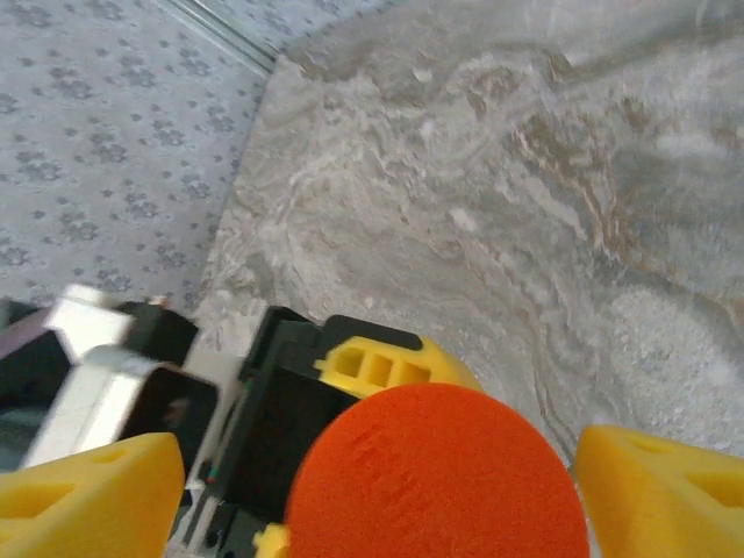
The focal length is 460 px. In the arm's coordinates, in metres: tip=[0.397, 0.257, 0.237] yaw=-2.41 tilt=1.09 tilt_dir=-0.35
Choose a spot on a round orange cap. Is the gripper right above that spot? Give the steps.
Round orange cap: pixel (436, 477)
Spot straight below the gripper: (378, 451)
Error right in the image ≈ 0.019 m
Error up in the image ≈ -0.006 m
Image right, in the arm's axes = (cos(yaw), sin(yaw)) = (cos(-2.41), sin(-2.41)) = (-0.744, -0.668)
Image up, in the arm's axes = (-sin(yaw), cos(yaw)) = (0.668, -0.744)
Move = error right * image right + error up * image up = 0.019 * (-0.744, -0.668) + (-0.006) * (0.668, -0.744) = (-0.018, -0.008) m
Target = tip + move = (0.397, 0.257) + (-0.018, -0.008) = (0.379, 0.249) m
Distance to move = sqrt((-0.018)^2 + (-0.008)^2) = 0.01970 m
Lined up (within 0.02 m)? 0.01970 < 0.02, so yes
